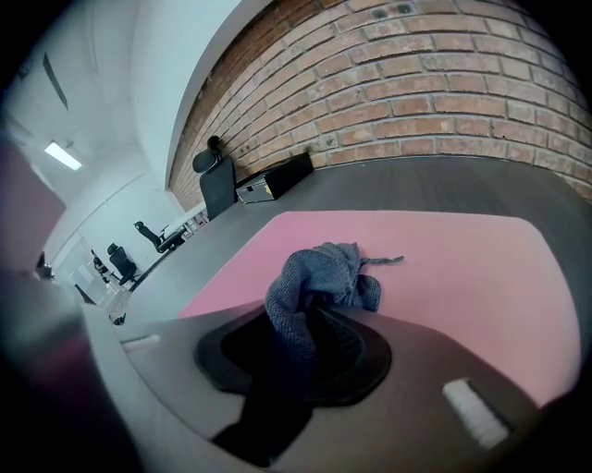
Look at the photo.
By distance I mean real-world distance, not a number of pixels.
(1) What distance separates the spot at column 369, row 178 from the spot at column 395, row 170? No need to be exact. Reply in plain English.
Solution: Straight-line distance, the spot at column 369, row 178 to the spot at column 395, row 170: 74 mm.
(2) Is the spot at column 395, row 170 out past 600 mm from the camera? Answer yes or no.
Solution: No.
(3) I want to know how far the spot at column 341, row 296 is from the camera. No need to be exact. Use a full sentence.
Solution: Seen from the camera, the spot at column 341, row 296 lies at a depth of 101 mm.
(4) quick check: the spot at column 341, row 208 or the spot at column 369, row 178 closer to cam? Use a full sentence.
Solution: Of the spot at column 341, row 208 and the spot at column 369, row 178, the lower depth value goes to the spot at column 341, row 208.
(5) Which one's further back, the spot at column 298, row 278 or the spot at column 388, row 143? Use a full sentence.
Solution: Between the spot at column 298, row 278 and the spot at column 388, row 143, the one lying at greater depth is the spot at column 388, row 143.
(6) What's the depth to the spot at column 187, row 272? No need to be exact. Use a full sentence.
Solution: The spot at column 187, row 272 appears at a camera distance of 264 mm.
